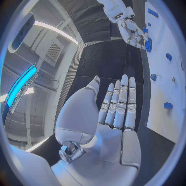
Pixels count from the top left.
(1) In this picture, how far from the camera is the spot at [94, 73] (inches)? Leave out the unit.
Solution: 36.0
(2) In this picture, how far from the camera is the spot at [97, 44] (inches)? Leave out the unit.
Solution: 41.3
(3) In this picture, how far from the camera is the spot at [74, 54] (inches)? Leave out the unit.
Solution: 60.4
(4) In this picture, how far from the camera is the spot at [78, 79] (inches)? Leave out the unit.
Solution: 42.3
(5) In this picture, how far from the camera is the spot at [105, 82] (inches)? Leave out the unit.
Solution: 30.6
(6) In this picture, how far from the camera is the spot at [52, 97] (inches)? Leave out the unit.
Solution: 64.5
